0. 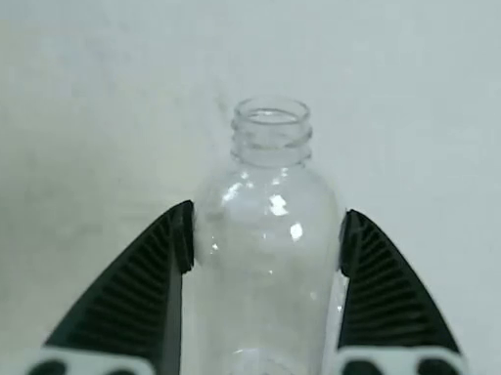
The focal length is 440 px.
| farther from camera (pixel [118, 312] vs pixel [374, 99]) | pixel [374, 99] |
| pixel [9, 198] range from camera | 0.28 m |
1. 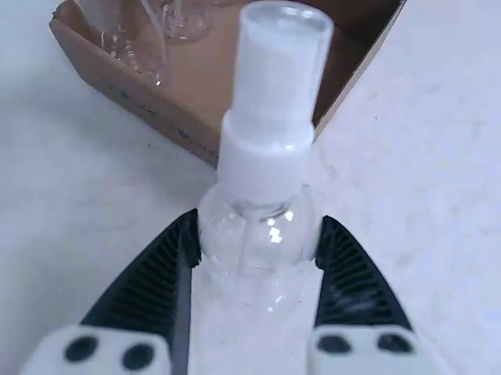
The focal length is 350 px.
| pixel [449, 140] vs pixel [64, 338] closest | pixel [64, 338] |
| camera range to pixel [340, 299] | 0.09 m |
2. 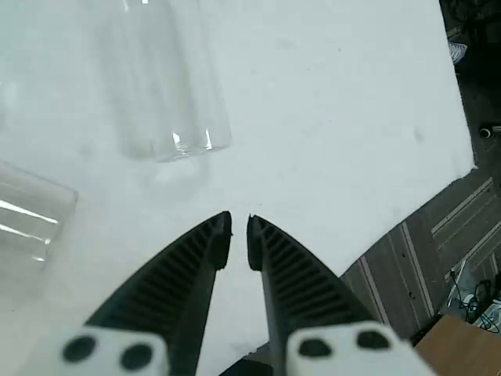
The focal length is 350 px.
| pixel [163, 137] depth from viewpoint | 0.20 m |
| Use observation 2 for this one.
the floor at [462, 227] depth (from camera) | 1.30 m |
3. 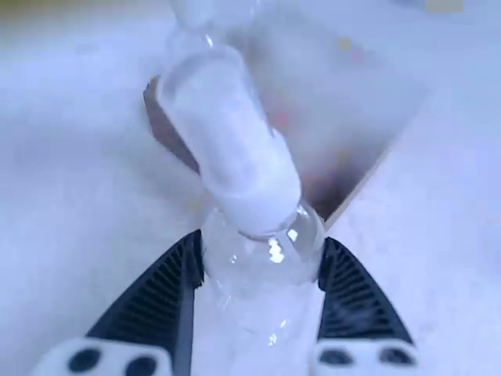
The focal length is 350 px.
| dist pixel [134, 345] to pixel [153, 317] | 0.01 m |
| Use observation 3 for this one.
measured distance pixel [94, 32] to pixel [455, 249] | 0.36 m |
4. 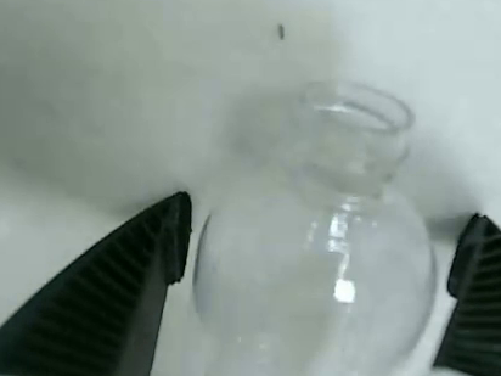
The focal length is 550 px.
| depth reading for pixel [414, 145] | 0.12 m |
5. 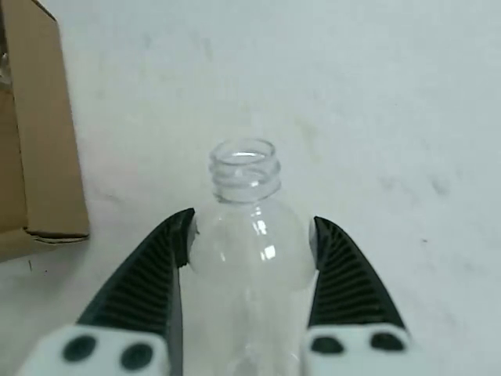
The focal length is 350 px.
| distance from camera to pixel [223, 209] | 0.21 m |
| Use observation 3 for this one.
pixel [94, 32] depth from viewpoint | 0.33 m |
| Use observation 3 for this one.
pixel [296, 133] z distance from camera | 0.30 m |
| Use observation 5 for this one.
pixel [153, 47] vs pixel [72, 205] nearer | pixel [72, 205] |
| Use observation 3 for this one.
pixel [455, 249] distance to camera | 0.26 m |
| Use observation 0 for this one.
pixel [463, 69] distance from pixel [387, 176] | 0.09 m |
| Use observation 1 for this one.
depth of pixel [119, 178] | 0.22 m |
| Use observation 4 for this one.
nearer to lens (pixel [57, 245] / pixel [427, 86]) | pixel [427, 86] |
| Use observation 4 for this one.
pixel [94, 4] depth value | 0.11 m |
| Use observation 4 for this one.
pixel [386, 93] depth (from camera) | 0.11 m |
